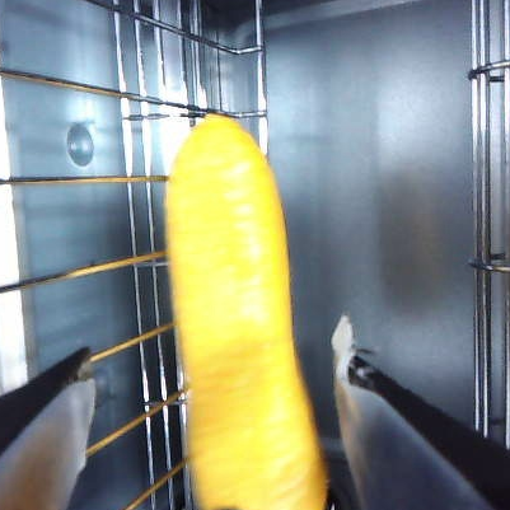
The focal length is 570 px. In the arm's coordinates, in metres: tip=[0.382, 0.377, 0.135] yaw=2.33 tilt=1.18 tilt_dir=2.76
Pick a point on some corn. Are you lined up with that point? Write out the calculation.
Corn: at (241, 355)
Where the gripper would land, going straight down: (218, 363)
Error right in the picture ≈ -0.004 m
Error up in the picture ≈ 0.003 m
Picture right, in the arm's axes = (cos(yaw), sin(yaw)) = (cos(2.33), sin(2.33)) = (-0.688, 0.725)
Picture up, in the arm's axes = (-sin(yaw), cos(yaw)) = (-0.725, -0.688)
Move = error right · picture right + error up · picture up = -0.004 · (-0.688, 0.725) + 0.003 · (-0.725, -0.688) = (0.001, -0.005) m
New position = tip + move = (0.382, 0.377) + (0.001, -0.005) = (0.383, 0.372) m
Distance to move = √(0.001² + (-0.005)²) = 0.005 m
Lined up (within 0.02 m)? 0.005 < 0.02, so yes
